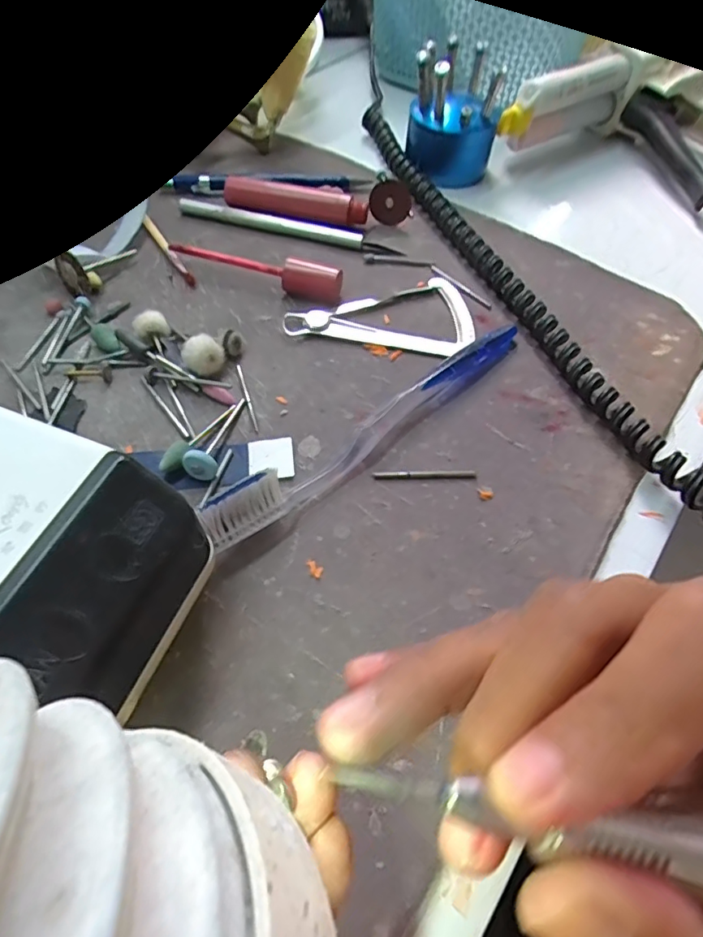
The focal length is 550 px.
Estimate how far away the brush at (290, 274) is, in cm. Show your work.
Opposite edges: (169, 246), (341, 290)
Actual size parallel to the image plane: about 9.6 cm
Size in pixels = sqrt((341 - 169)^2 + (290 - 246)^2) = 178 px
Distance from the camera = focal length * actual size / size in pixels = 550 * 9.6 / 178 = 29.7 cm
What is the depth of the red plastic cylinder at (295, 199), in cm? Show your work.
Opposite edges: (224, 189), (368, 215)
Actual size parallel to the image plane: about 8.9 cm
Size in pixels = sqrt((368 - 224)^2 + (215 - 189)^2) = 146 px
Distance from the camera = focal length * actual size / size in pixels = 550 * 8.9 / 146 = 33.5 cm
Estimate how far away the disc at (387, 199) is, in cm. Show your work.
Opposite edges: (389, 178), (389, 226)
Actual size parallel to the image plane: about 2.9 cm
Size in pixels = 226 - 178 = 48 px
Distance from the camera = focal length * actual size / size in pixels = 550 * 2.9 / 48 = 33.2 cm
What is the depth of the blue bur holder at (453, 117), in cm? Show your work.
Opposite edges: (456, 36), (436, 186)
Actual size parallel to the image plane: about 10.0 cm
Size in pixels = sqrt((456 - 436)^2 + (186 - 36)^2) = 151 px
Distance from the camera = focal length * actual size / size in pixels = 550 * 10.0 / 151 = 36.4 cm
